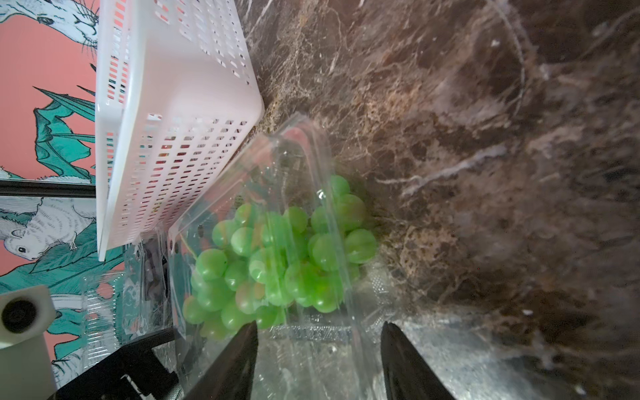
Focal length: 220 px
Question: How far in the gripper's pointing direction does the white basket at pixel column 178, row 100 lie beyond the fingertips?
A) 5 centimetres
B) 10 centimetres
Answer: B

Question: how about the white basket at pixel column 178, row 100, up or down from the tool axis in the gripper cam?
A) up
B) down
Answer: A

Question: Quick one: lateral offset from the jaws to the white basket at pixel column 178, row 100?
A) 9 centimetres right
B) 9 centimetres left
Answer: B

